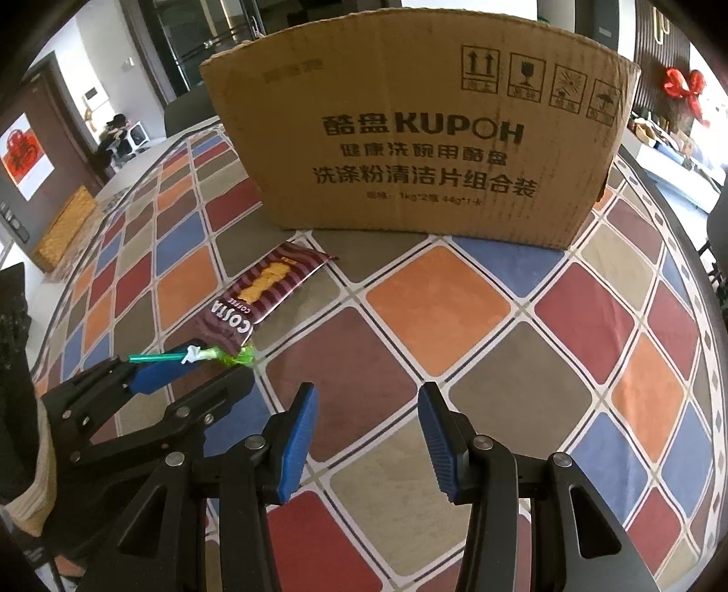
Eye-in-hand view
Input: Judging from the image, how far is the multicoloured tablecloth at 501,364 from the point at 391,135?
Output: about 13 centimeters
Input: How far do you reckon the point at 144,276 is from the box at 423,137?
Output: about 29 centimeters
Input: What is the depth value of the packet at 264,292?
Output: about 16 centimeters
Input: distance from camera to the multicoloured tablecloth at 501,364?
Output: about 14 centimeters
